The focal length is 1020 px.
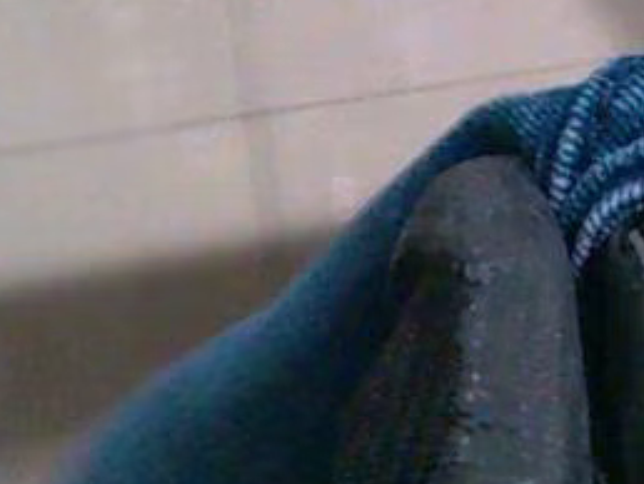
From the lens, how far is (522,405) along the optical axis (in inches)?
2.40

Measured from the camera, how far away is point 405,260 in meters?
0.08

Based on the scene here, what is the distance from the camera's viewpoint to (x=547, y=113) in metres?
0.10

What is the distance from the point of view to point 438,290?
6.9 centimetres
